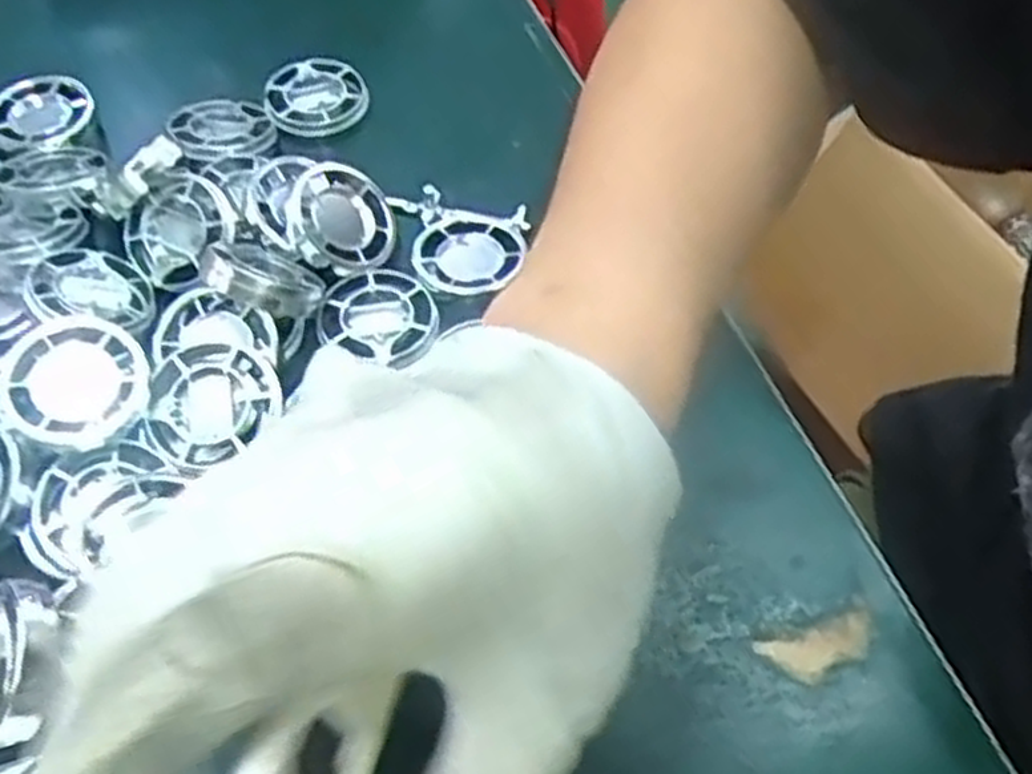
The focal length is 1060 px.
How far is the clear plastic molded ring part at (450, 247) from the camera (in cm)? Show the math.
Endpoints: (390, 206), (526, 206)
True size ≈ 4.7 cm
Apparent size = 526 - 390 = 136 px
Distance from the camera = focal length · true size / apparent size = 1060 · 4.7 / 136 = 36.6 cm
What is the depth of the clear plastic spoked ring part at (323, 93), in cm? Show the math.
Endpoints: (263, 97), (370, 97)
True size ≈ 4.2 cm
Apparent size = 370 - 263 = 107 px
Distance from the camera = focal length · true size / apparent size = 1060 · 4.2 / 107 = 41.6 cm
